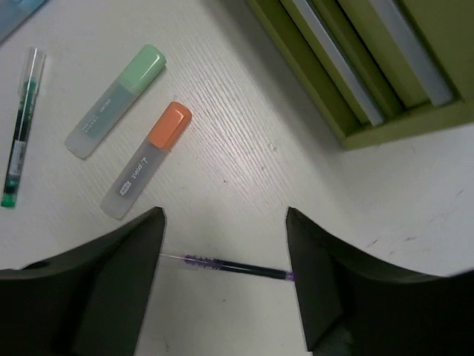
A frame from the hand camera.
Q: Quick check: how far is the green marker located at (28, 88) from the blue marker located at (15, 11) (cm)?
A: The direct distance between the green marker located at (28, 88) and the blue marker located at (15, 11) works out to 6.4cm.
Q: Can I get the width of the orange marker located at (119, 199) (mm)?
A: A grasp on the orange marker located at (119, 199) requires a jaw opening of about 24mm.
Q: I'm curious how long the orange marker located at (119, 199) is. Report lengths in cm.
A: At full length, the orange marker located at (119, 199) measures close to 11.9cm.
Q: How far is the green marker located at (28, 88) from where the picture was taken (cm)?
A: Along the camera's viewing axis, the green marker located at (28, 88) is 25.6cm out.
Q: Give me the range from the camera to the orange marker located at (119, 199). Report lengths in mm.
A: In this image, the depth of the orange marker located at (119, 199) is roughly 258mm.
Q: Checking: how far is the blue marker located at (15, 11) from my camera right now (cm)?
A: From the lens, the blue marker located at (15, 11) is about 24.7cm away.
